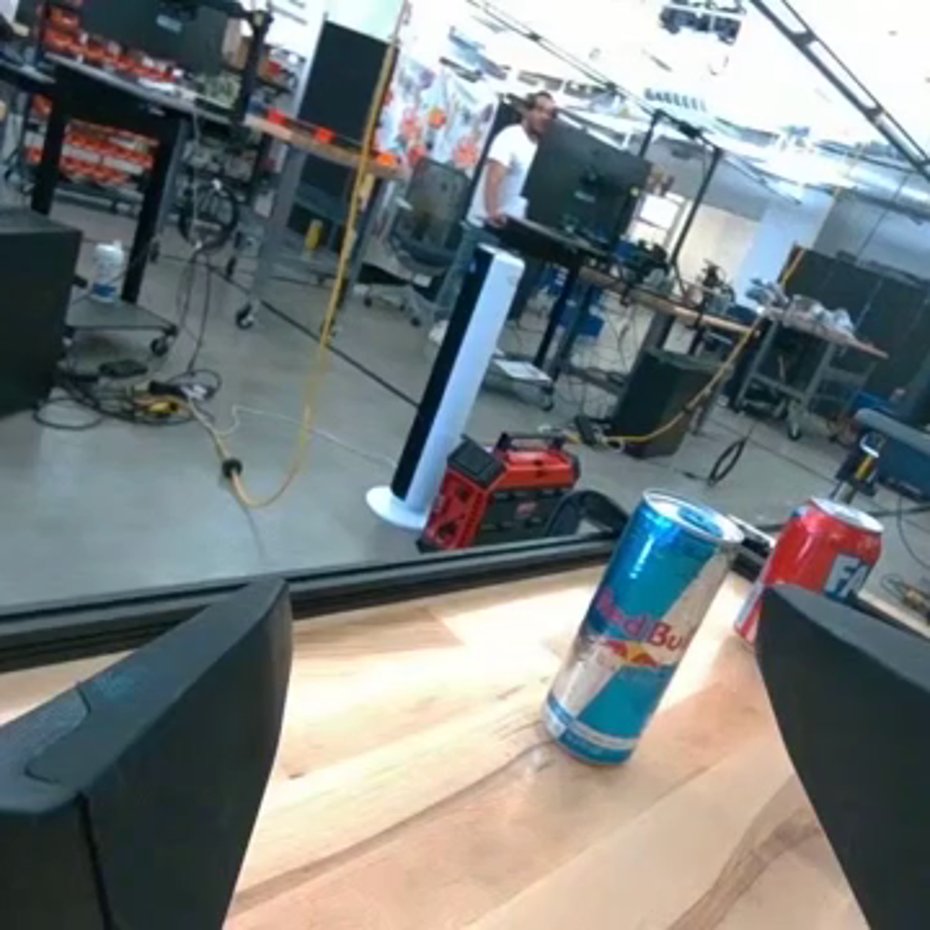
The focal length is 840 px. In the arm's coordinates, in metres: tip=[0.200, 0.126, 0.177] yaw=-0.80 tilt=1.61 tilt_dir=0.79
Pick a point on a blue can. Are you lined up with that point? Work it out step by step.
Blue can: at (636, 629)
Where the gripper would land, going straight down: below the picture
Gap right in the picture ~ 0.117 m
Gap up in the picture ~ 0.253 m
Picture right, in the arm's axes = (cos(yaw), sin(yaw)) = (cos(-0.80), sin(-0.80)) = (0.697, -0.717)
Picture up, in the arm's axes = (-sin(yaw), cos(yaw)) = (0.717, 0.697)
Move = gap right * picture right + gap up * picture up = 0.117 * (0.697, -0.717) + 0.253 * (0.717, 0.697) = (0.263, 0.092) m
Target = tip + move = (0.200, 0.126) + (0.263, 0.092) = (0.463, 0.218) m
Distance to move = sqrt(0.263**2 + 0.092**2) = 0.279 m
Lined up (within 0.02 m)? 0.279 >= 0.02, so no
